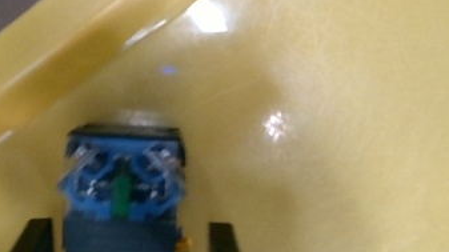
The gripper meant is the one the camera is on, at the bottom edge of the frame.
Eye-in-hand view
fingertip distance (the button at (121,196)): 3 cm.
